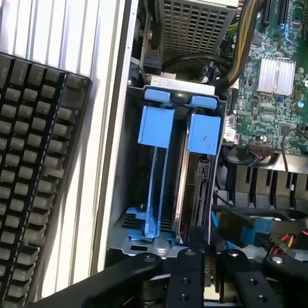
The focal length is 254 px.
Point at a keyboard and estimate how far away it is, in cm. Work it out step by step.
Pixel: (20, 180)
Opposite edges: (36, 63), (36, 281)
Size in pixels = 281 - 63 = 218 px
Actual size ~ 26.0 cm
Distance from the camera = focal length * actual size / size in pixels = 254 * 26.0 / 218 = 30.3 cm
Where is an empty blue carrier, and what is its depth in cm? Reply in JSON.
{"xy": [157, 137], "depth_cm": 17.3}
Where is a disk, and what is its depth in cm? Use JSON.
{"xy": [197, 193], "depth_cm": 18.3}
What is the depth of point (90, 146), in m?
0.324
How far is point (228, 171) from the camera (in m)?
0.265
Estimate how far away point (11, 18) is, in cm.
31.4
